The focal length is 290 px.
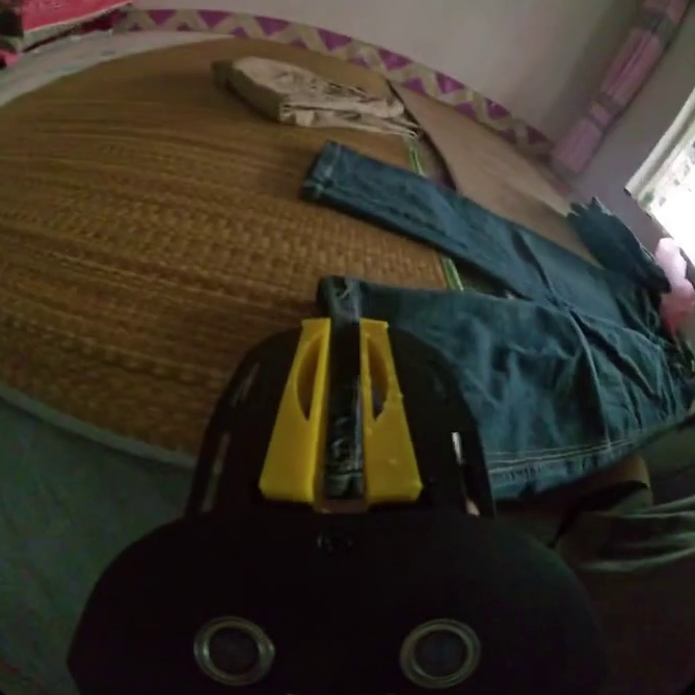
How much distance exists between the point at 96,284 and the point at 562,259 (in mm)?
774

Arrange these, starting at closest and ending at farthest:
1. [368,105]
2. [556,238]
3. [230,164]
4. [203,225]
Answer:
[203,225] → [230,164] → [368,105] → [556,238]

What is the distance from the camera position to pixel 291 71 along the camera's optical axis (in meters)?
0.524

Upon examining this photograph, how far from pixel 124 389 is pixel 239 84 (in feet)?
1.923

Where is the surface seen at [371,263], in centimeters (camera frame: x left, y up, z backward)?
(-2.3, 8.0, -27.3)

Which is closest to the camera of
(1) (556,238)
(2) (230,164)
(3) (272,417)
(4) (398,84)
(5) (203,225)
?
(3) (272,417)

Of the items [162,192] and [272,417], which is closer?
[272,417]

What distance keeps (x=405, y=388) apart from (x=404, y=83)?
2234 mm

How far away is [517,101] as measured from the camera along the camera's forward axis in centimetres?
142.2

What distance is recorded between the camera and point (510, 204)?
61.2 centimetres

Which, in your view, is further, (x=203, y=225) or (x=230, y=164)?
(x=230, y=164)

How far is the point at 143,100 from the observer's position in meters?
0.332

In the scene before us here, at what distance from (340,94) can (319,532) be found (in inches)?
31.17

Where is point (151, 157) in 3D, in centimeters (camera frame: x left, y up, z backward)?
(24.0, 22.3, -25.8)

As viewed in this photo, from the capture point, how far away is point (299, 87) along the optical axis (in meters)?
0.472

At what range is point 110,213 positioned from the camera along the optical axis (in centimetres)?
20.1

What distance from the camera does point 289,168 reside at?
322 mm

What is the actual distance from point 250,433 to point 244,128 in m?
0.470

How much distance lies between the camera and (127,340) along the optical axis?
16.0 cm

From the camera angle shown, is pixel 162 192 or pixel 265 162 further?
pixel 265 162

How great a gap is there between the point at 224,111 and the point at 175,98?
0.128 meters

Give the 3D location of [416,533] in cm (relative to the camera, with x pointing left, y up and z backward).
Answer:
(-1.3, -3.7, -5.1)

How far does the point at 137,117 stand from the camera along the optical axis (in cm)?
29.7
